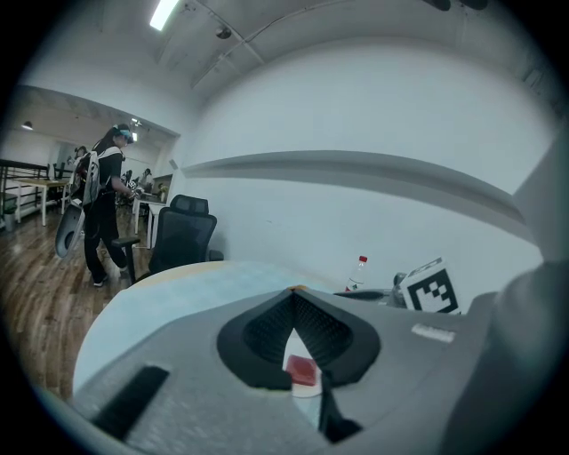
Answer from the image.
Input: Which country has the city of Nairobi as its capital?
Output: Kenya
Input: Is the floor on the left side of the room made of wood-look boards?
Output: Yes, the floor on the left has a wood-plank look.
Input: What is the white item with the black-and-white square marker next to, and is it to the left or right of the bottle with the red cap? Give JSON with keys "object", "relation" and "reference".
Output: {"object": "white item with black-and-white square marker", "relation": "to the right of", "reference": "bottle with red cap"}
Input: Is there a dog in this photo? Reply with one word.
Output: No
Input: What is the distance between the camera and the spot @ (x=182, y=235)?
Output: about 98 cm
